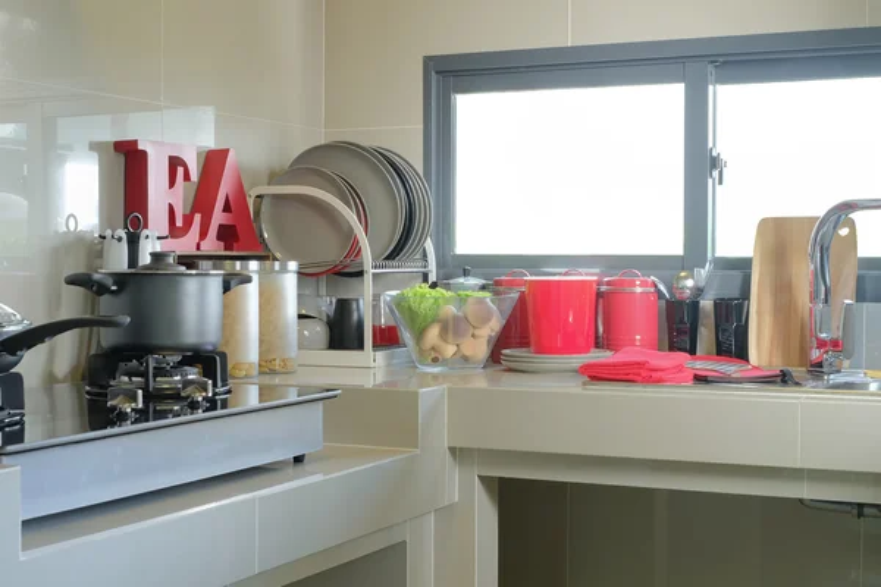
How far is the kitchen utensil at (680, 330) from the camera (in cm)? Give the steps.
Edge pixels: (689, 299), (689, 354)
Real size ≈ 11.4 cm
Size in pixels = 354 - 299 = 55 px
Focal length ≈ 1160 px
Depth = focal length * real size / size in pixels = 1160 * 11.4 / 55 = 240.4 cm
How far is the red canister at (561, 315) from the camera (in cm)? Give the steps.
Edge pixels: (561, 275), (561, 354)
Real size ≈ 15.5 cm
Size in pixels = 354 - 275 = 79 px
Depth = focal length * real size / size in pixels = 1160 * 15.5 / 79 = 227.6 cm
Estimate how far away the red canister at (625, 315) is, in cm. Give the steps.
Edge pixels: (629, 269), (629, 347)
Real size ≈ 16.1 cm
Size in pixels = 347 - 269 = 78 px
Depth = focal length * real size / size in pixels = 1160 * 16.1 / 78 = 239.4 cm
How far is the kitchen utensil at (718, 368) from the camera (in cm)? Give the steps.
Edge pixels: (686, 363), (749, 368)
Real size ≈ 11.5 cm
Size in pixels = sqrt((749 - 686)^2 + (368 - 363)^2) = 63 px
Depth = focal length * real size / size in pixels = 1160 * 11.5 / 63 = 211.7 cm
